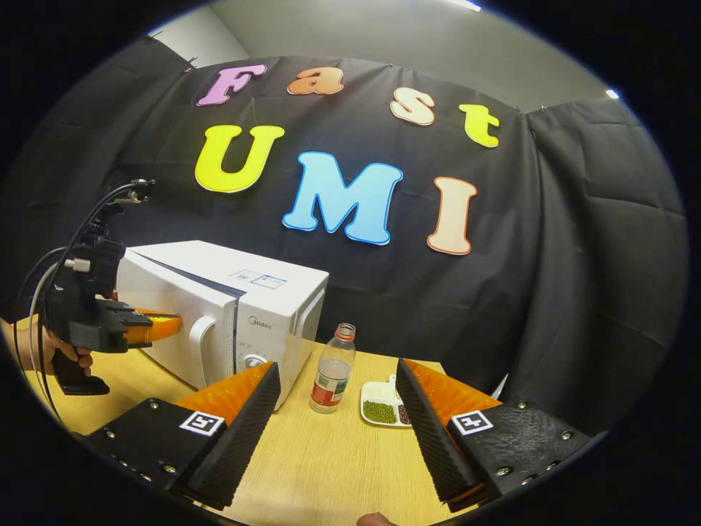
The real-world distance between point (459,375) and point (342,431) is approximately 0.61 m.
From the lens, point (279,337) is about 0.30 m away.
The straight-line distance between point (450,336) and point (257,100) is 1.27 m.
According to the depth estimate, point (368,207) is 0.73 m from the camera.
